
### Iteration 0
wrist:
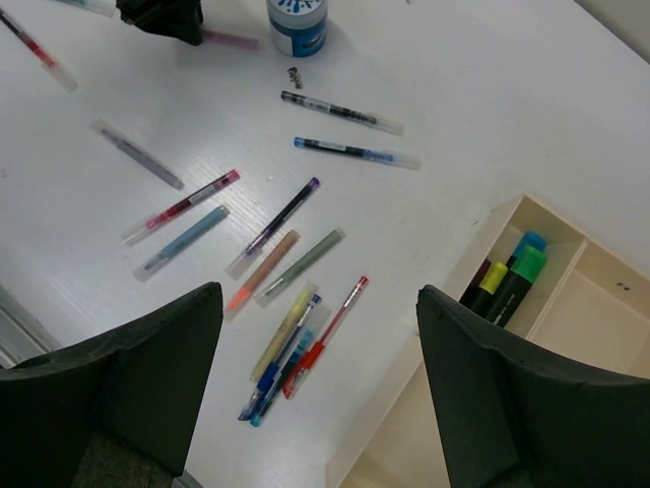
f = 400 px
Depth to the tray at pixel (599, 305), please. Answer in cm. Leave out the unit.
43.8


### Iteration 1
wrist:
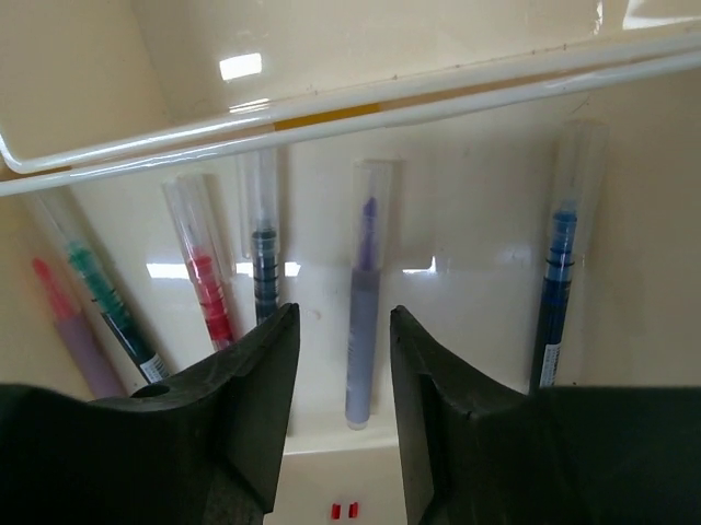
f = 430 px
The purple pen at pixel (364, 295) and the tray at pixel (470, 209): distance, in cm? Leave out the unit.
5.3


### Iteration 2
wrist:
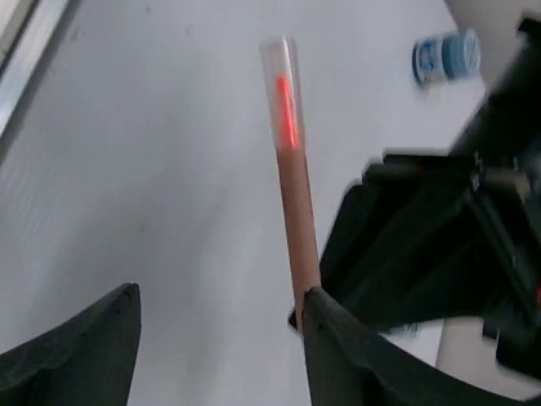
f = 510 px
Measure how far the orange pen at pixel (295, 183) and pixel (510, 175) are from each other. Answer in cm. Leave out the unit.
8.7

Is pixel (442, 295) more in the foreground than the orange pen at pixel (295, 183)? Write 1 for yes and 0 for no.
0

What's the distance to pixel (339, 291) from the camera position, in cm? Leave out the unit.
19.9


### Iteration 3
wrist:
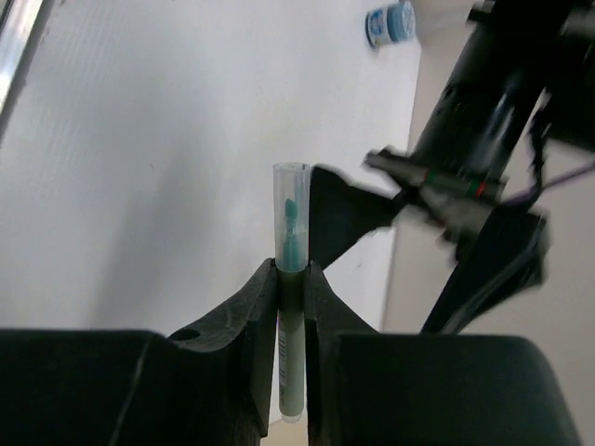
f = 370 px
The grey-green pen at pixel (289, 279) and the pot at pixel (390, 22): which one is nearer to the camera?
grey-green pen

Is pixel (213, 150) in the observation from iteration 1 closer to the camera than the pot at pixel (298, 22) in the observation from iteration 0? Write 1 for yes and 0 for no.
1

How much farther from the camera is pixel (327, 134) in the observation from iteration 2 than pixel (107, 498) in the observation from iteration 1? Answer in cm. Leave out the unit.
51.0


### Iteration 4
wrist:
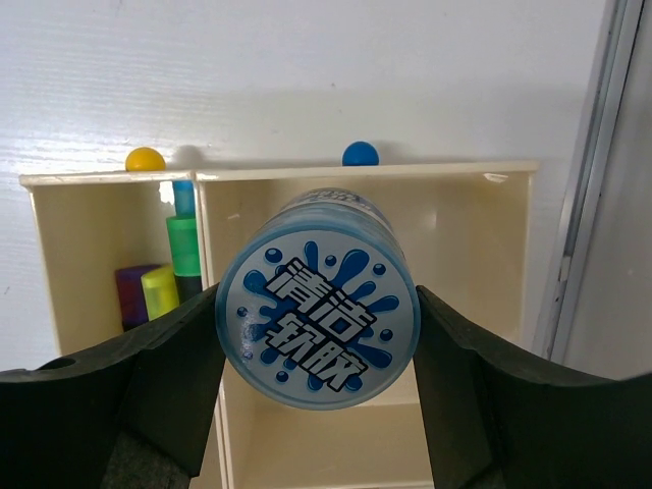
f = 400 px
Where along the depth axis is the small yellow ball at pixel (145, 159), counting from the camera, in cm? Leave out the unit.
19.6

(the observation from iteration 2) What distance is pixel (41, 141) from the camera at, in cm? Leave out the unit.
31.1

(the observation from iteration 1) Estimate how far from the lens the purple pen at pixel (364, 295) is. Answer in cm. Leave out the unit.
17.2

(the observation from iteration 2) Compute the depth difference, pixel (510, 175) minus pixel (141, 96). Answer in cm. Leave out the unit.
-16.5

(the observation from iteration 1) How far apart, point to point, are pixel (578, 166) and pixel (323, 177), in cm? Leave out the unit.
8.8

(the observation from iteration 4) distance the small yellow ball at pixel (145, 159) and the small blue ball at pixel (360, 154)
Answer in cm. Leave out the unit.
10.6

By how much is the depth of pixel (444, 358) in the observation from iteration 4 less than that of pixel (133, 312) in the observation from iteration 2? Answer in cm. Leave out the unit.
3.9

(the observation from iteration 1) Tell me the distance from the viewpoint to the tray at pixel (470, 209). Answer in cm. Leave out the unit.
15.6

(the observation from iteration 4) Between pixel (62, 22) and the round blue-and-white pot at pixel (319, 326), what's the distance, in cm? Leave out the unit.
23.1

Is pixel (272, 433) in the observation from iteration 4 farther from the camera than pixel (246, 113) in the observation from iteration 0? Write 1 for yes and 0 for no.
0

